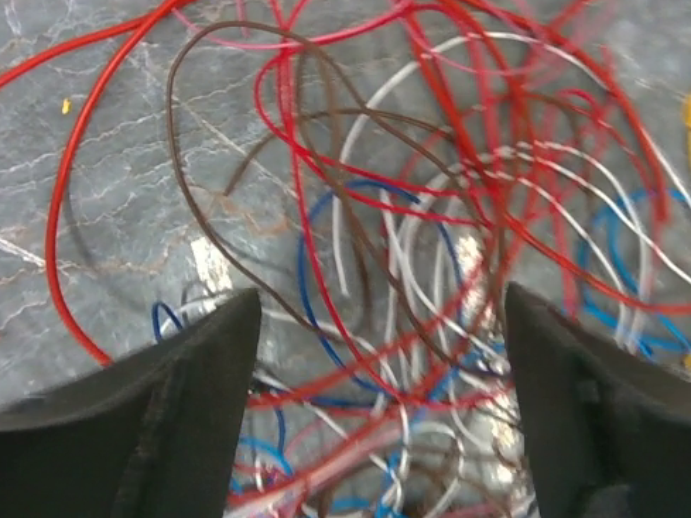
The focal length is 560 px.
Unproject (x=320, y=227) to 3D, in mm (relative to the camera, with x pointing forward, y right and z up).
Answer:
(213, -9, 12)

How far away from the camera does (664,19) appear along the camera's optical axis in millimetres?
203

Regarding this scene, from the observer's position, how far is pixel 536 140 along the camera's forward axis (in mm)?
207

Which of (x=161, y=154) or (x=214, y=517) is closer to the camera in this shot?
(x=214, y=517)

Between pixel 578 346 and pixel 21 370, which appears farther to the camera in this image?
pixel 21 370

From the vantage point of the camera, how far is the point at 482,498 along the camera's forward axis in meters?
0.220

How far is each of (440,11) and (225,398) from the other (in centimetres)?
16.1

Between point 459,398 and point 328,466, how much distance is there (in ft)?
0.208

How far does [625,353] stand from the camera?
0.094m

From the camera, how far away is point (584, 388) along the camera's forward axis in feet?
0.279

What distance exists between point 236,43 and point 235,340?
129mm

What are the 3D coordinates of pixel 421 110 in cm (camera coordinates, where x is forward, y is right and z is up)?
(20.7, 2.9, 5.7)

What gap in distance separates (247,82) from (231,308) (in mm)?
110

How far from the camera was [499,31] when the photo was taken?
20.3cm

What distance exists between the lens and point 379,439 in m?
0.193

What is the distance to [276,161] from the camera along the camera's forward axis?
210mm

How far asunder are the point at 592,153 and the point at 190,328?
16.8 centimetres

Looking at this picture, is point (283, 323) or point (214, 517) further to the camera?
point (283, 323)

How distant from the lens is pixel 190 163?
0.210 m

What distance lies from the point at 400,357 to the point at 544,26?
14.0 cm

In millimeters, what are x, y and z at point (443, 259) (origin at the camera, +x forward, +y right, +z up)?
(213, 38, 0)
